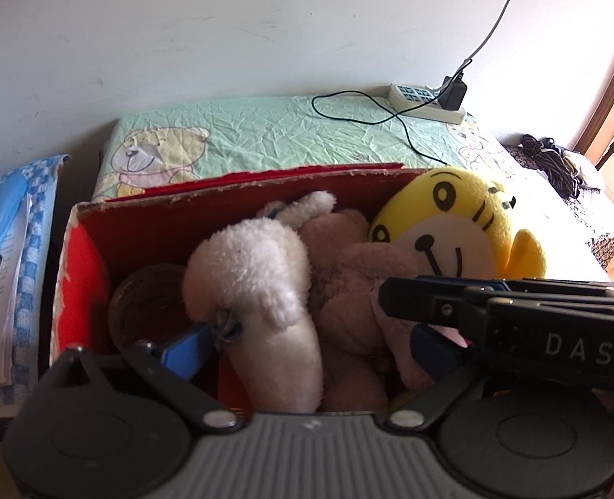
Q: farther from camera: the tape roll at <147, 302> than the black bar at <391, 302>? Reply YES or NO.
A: YES
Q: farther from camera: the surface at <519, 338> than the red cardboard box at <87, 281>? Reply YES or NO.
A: NO
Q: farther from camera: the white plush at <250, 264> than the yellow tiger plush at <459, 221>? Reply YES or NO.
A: NO
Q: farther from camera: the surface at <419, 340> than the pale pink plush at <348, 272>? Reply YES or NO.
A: NO
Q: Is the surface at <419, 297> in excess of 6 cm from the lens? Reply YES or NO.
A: YES
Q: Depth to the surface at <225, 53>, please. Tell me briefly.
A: From the lens, the surface at <225, 53> is about 46.6 cm away.
